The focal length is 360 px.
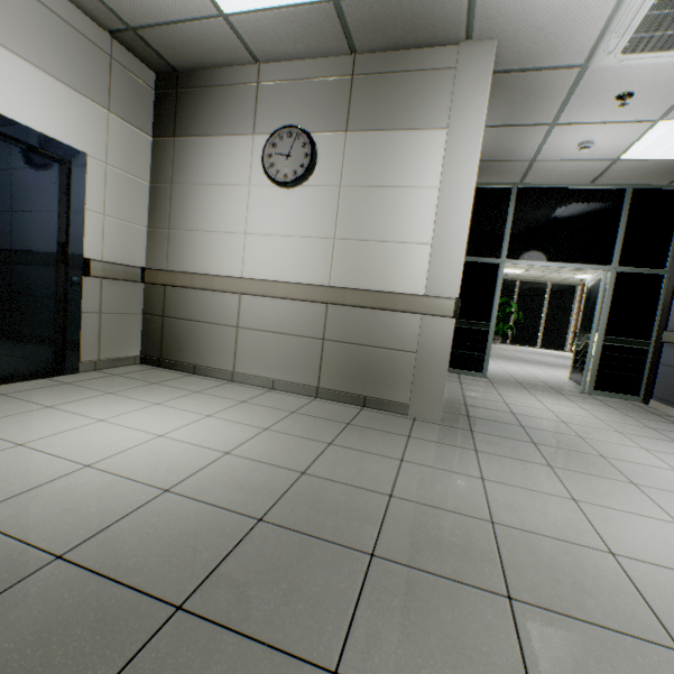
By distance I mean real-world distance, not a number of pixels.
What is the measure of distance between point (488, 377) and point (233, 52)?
587 centimetres

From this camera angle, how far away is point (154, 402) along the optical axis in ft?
9.71

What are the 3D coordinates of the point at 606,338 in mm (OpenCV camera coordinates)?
(4283, 25, 5765)

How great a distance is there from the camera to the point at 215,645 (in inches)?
38.0

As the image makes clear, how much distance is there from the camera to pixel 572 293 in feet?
57.2

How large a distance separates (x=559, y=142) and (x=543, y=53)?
5.81 ft

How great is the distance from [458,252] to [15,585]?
10.9ft

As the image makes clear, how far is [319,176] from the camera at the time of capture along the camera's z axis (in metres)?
3.57

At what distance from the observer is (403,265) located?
11.1ft

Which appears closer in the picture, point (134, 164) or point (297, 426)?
point (297, 426)

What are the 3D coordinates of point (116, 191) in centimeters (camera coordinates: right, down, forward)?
(-231, -152, 376)

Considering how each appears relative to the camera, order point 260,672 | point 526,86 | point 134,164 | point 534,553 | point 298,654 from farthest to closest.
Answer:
point 134,164
point 526,86
point 534,553
point 298,654
point 260,672

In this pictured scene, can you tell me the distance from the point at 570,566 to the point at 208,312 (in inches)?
146

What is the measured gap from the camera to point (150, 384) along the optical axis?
11.4 ft

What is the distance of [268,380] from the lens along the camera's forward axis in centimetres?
383

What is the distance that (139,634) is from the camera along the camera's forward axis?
3.18ft

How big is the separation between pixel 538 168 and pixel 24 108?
6059mm

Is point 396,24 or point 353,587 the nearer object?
point 353,587

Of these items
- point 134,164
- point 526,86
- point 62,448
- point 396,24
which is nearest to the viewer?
point 62,448

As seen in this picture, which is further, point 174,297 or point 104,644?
point 174,297

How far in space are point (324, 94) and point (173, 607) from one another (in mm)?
4013

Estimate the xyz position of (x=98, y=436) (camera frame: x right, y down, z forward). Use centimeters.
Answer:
(-147, 62, 218)

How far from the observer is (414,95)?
3.28 meters
